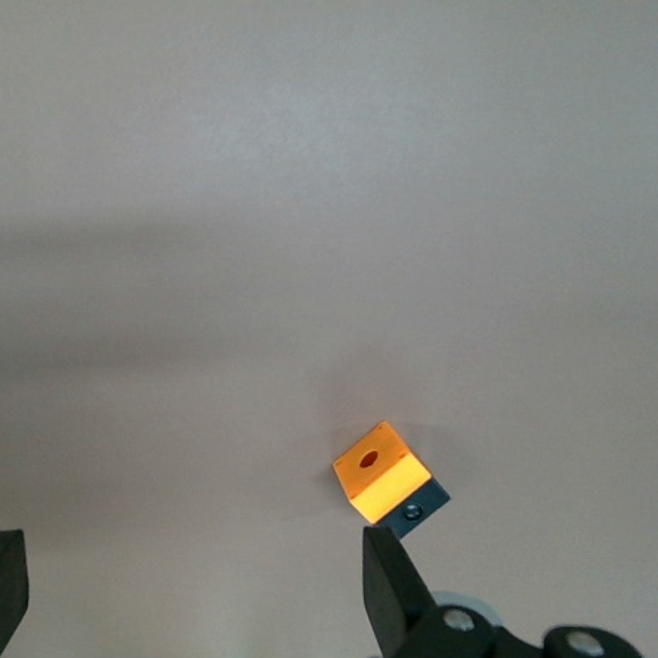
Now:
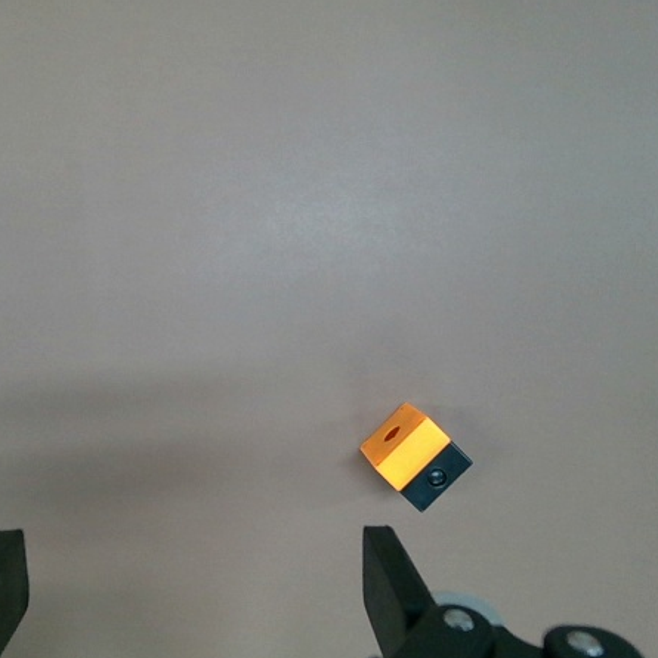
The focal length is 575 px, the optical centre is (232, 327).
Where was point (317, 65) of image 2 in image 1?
[318, 34]
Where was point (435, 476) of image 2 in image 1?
[411, 510]
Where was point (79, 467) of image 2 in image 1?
[31, 478]
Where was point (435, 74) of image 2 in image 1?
[457, 54]
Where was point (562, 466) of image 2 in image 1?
[535, 485]
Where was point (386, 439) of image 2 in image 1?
[362, 465]
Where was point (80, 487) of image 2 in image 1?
[33, 497]
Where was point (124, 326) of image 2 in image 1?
[81, 331]
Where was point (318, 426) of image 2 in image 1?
[291, 442]
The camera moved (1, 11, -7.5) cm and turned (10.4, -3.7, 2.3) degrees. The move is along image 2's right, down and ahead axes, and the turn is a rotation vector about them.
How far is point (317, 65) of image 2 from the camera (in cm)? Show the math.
Same point in image 1: (318, 34)
Lens distortion: small
With the camera's turn undone = (318, 34) rotated by (-10.4, 3.7, -2.3) degrees = (340, 150)
Disparity in y = 150 - 65 = 85 px
Pixels from centre = 150 - 327 = -177 px
Depth = (focal length * move down - pixels from centre * move ahead) / disparity = (575 * 11 - (-177) * (-7.5)) / 85 = (6325 - 1327.5) / 85 = 4997.5 / 85 = 58.8 cm
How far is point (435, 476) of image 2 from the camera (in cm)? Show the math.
Same point in image 1: (411, 510)
Lens distortion: small
With the camera's turn undone = (411, 510) rotated by (-10.4, 3.7, -2.3) degrees = (479, 630)
Disparity in y = 630 - 476 = 154 px
Pixels from centre = 630 - 327 = 303 px
Depth = (focal length * move down - pixels from centre * move ahead) / disparity = (575 * 11 - 303 * (-7.5)) / 154 = (6325 - (-2272.5)) / 154 = 8597.5 / 154 = 55.8 cm
